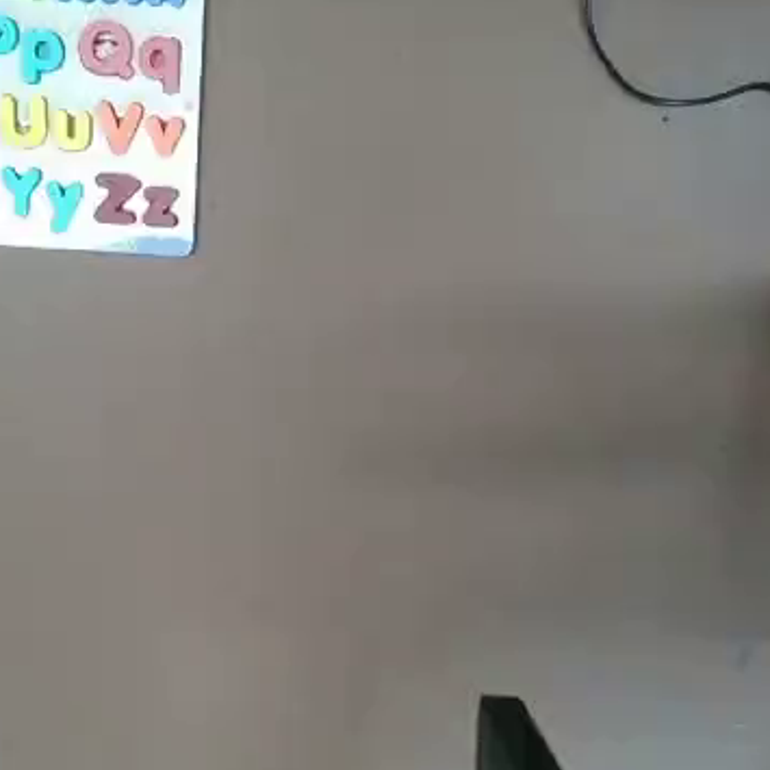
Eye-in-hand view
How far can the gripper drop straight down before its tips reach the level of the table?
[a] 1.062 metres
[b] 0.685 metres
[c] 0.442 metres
c
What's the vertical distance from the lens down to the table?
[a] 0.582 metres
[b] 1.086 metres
a
